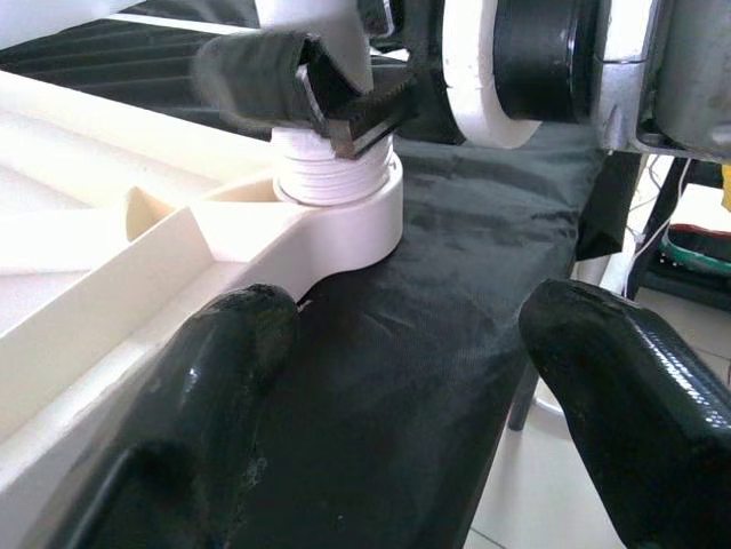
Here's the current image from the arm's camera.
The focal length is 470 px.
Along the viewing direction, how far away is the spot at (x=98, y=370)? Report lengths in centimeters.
Estimated at 16.4 cm.
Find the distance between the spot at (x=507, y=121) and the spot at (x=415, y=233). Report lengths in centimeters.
approx 10.8 cm
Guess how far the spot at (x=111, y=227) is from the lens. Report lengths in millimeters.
Close to 203 mm.
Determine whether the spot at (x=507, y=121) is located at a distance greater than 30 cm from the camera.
No.
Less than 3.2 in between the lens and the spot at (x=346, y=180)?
No.
